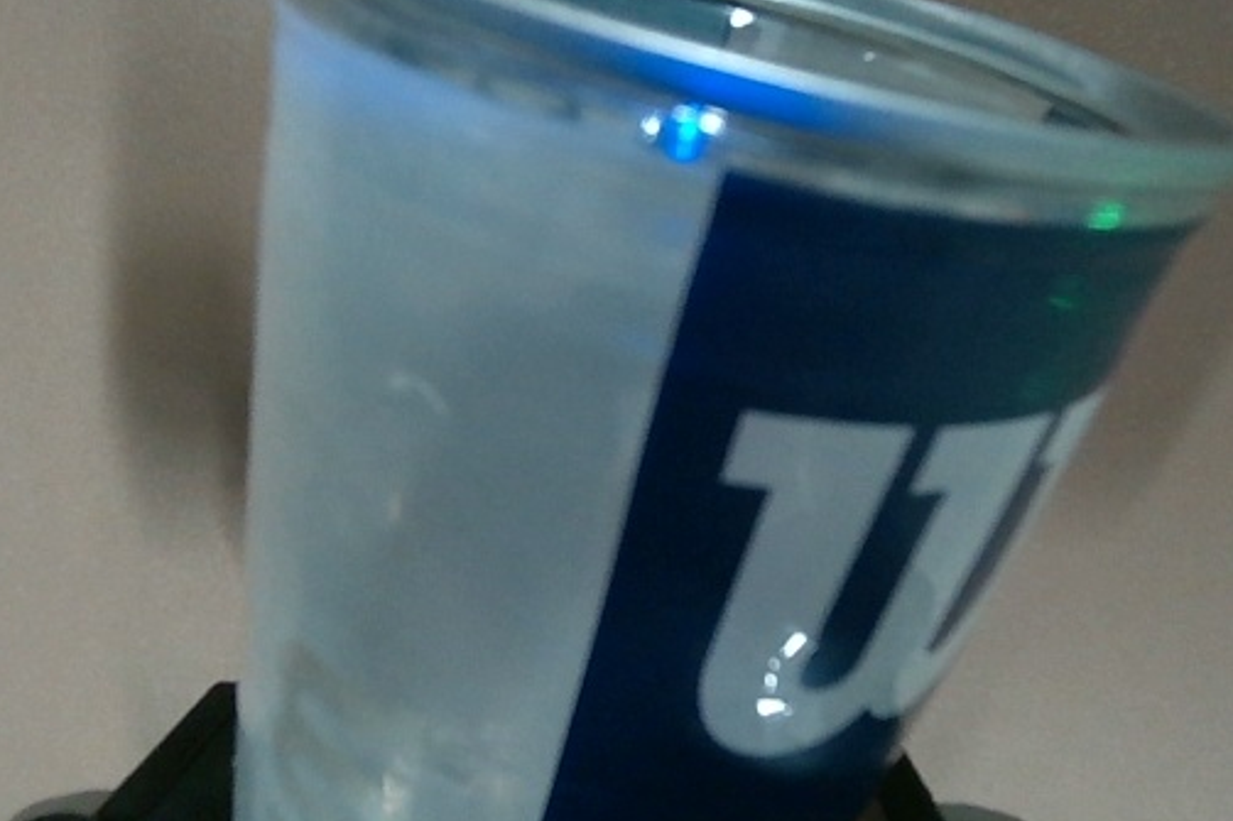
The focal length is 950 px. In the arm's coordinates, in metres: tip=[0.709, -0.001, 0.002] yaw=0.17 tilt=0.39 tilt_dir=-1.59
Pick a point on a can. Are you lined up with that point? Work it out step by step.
Can: pixel (709, 278)
Going straight down, the gripper lands at: (553, 701)
Gap right in the image ≈ 0.024 m
Gap up in the image ≈ 0.099 m
Image right, in the arm's axes = (cos(yaw), sin(yaw)) = (cos(0.17), sin(0.17)) = (0.986, 0.169)
Image up, in the arm's axes = (-sin(yaw), cos(yaw)) = (-0.169, 0.986)
Move = gap right × image right + gap up × image up = 0.024 × (0.986, 0.169) + 0.099 × (-0.169, 0.986) = (0.007, 0.102) m
Goal = tip + move = (0.709, -0.001) + (0.007, 0.102) = (0.716, 0.101) m
Distance to move = √(0.007² + 0.102²) = 0.102 m
Lined up (within 0.02 m)? 0.102 ≥ 0.02, so no
